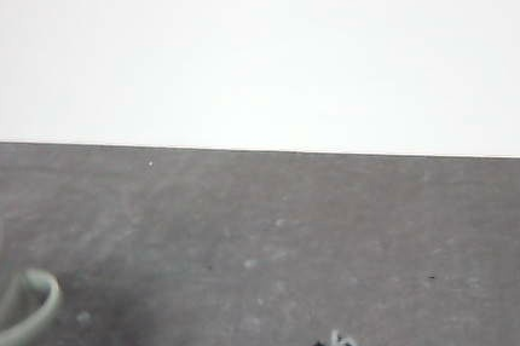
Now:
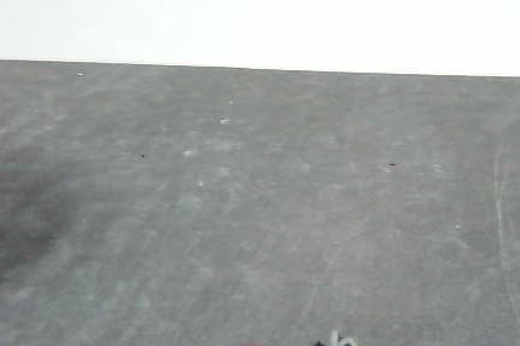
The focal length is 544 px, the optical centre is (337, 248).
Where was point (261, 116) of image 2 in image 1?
[313, 215]
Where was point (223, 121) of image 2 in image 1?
[278, 221]
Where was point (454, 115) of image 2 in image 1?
[493, 212]
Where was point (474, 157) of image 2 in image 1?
[510, 269]
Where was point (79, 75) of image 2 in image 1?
[150, 163]
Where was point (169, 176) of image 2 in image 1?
[233, 291]
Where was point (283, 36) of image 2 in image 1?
[333, 124]
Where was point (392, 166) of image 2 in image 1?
[432, 279]
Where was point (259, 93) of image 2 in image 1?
[311, 185]
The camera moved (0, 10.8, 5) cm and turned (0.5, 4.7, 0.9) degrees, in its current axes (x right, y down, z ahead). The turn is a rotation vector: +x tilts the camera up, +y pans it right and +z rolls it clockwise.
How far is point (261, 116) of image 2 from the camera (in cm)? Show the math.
Same point in image 1: (313, 215)
Lens distortion: small
Corrected for the turn = (313, 215) rotated by (-0.5, -4.7, -0.9) degrees = (268, 220)
Disparity in y = 220 - 116 = 104 px
Pixels from centre = 220 - 248 = -28 px
Depth = (focal length * move down - pixels from centre * move ahead) / disparity = (544 * 10.8 - (-28) * 5) / 104 = (5875.2 - (-140)) / 104 = 6015.2 / 104 = 57.8 cm
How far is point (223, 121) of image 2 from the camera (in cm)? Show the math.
Same point in image 1: (278, 221)
Lens distortion: small
Corrected for the turn = (278, 221) rotated by (-0.5, -4.7, -0.9) degrees = (232, 227)
Disparity in y = 227 - 121 = 106 px
Pixels from centre = 227 - 248 = -21 px
Depth = (focal length * move down - pixels from centre * move ahead) / disparity = (544 * 10.8 - (-21) * 5) / 106 = (5875.2 - (-105)) / 106 = 5980.2 / 106 = 56.4 cm
